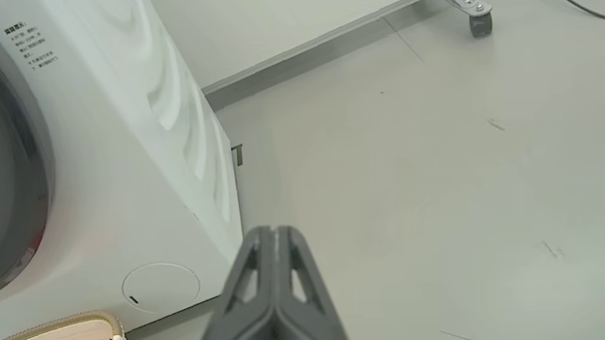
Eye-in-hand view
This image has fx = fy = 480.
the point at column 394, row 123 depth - 95 cm
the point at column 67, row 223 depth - 58 cm
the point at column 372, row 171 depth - 86 cm
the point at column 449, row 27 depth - 117 cm
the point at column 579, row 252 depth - 59 cm
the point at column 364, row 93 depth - 109 cm
